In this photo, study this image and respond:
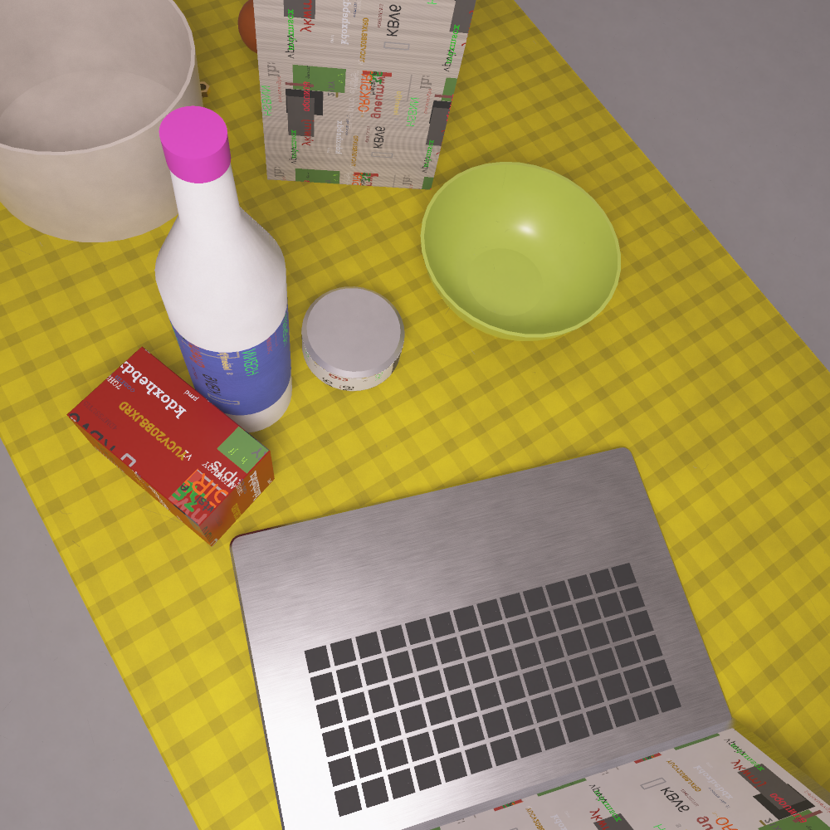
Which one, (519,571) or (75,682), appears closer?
(519,571)

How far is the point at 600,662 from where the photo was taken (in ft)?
1.836

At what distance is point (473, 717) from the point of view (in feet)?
1.754

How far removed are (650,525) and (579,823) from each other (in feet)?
0.760

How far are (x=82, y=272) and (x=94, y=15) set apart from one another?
23.2 centimetres

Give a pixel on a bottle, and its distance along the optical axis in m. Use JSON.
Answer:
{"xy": [222, 279], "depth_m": 0.407}

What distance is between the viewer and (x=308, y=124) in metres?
0.626

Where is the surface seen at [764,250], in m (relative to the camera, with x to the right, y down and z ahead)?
(0.830, -0.391, 1.754)

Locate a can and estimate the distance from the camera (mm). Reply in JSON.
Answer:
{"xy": [352, 338], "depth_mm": 605}

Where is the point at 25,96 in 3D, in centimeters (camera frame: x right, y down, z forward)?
(-36.0, -29.4, 68.3)

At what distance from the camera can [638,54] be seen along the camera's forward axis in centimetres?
193.2

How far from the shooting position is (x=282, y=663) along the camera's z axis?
0.531m

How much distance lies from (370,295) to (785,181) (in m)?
1.625

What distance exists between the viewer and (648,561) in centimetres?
59.4

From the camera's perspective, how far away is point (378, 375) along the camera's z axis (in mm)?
605

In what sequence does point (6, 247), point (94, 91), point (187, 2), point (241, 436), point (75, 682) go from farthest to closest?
point (75, 682) → point (187, 2) → point (94, 91) → point (6, 247) → point (241, 436)

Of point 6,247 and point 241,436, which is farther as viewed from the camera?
point 6,247

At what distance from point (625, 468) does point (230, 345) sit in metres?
0.346

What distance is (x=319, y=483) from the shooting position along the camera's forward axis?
594 millimetres
